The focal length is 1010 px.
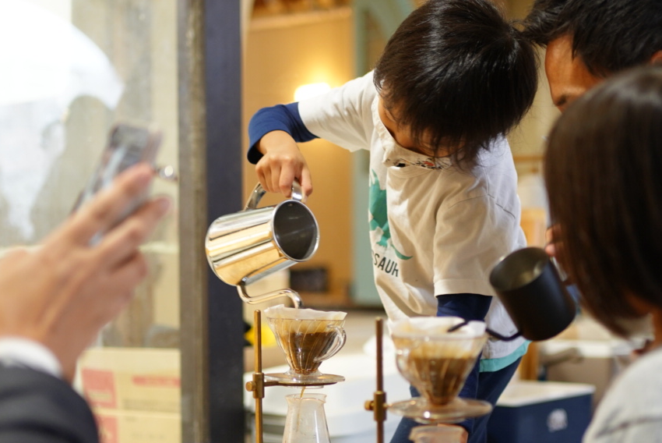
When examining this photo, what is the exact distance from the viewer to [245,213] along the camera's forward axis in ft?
4.82

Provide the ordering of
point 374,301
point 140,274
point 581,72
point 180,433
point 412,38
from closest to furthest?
1. point 140,274
2. point 581,72
3. point 412,38
4. point 180,433
5. point 374,301

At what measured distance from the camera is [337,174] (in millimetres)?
11695

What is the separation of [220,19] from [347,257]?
919 cm

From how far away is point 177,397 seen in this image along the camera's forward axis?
2.90 m

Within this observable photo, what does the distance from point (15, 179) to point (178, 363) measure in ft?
2.22

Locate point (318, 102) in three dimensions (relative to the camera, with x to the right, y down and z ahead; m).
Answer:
(-0.02, -0.22, 1.93)

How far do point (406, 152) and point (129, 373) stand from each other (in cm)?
151

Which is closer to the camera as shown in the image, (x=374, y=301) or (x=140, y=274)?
(x=140, y=274)

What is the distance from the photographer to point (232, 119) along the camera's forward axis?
117 inches

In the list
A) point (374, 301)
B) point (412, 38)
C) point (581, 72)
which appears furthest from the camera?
point (374, 301)

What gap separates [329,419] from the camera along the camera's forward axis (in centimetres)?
281

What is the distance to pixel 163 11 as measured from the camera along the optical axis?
2.95 metres

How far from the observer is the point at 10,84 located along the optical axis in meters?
2.65

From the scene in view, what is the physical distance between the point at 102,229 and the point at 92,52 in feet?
7.23

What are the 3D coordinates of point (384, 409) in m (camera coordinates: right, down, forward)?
(0.06, 0.22, 1.17)

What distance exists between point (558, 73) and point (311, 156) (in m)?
10.6

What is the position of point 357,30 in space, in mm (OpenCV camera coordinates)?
(286, -1988, 10600)

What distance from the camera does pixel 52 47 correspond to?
2.74m

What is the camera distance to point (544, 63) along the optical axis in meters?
1.38

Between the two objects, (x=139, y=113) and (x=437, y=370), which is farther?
(x=139, y=113)

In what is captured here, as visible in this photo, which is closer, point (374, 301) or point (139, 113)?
point (139, 113)

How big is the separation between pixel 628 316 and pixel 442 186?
33.7 inches
